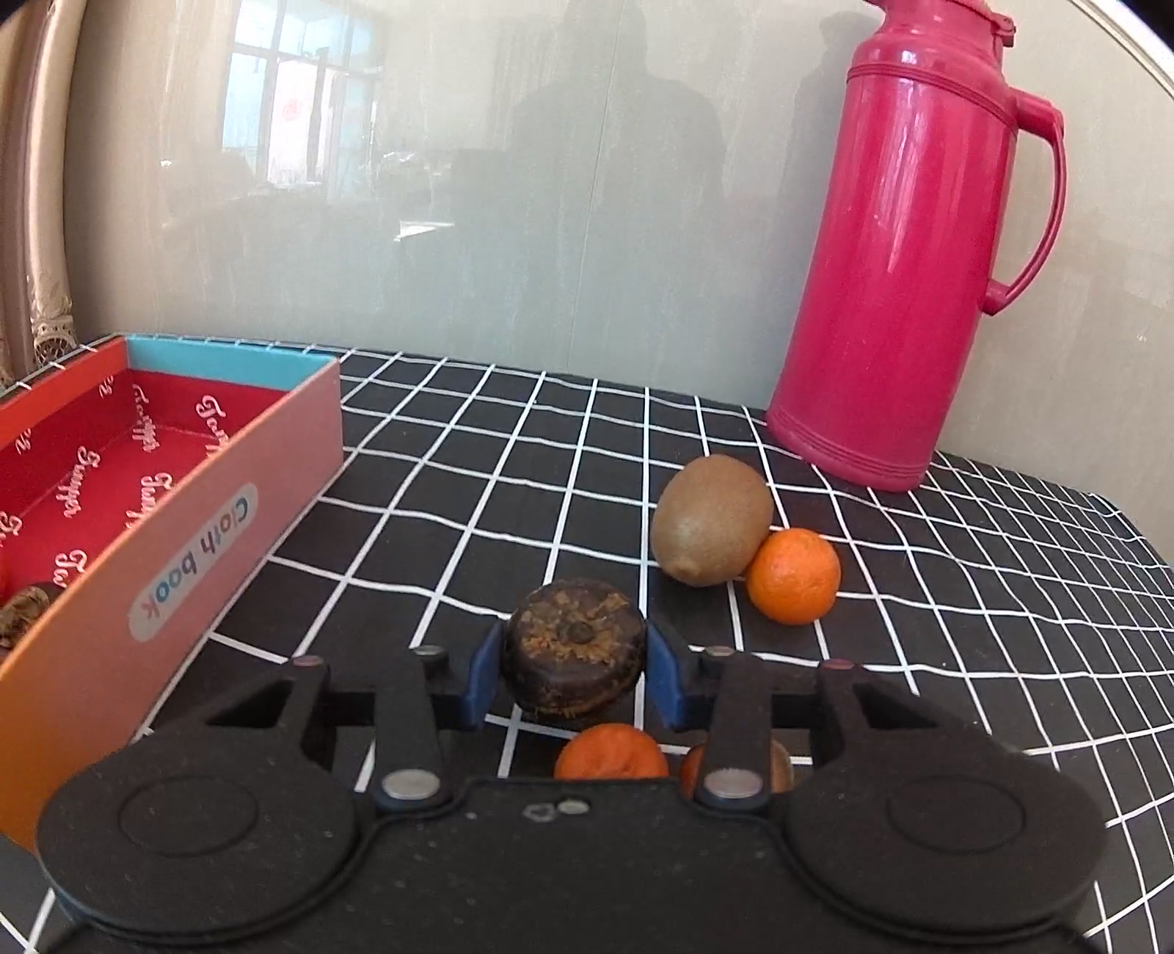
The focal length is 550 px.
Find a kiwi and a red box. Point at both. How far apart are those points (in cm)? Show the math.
Kiwi: at (711, 525), depth ≈ 20.6 cm
Red box: at (156, 465), depth ≈ 23.0 cm
Gap across the image ≈ 27.8 cm
Depth gap = 23.0 - 20.6 = 2.4 cm
Straight-line distance = √(gap across the image² + depth gap²) = √(27.8² + 2.4²) = 27.9 cm
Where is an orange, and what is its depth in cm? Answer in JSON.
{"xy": [792, 574], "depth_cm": 19.7}
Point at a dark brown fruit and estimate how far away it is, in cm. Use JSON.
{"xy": [572, 650], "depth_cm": 11.9}
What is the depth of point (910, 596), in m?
0.234
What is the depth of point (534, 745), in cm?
15.1
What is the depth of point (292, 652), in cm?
16.4
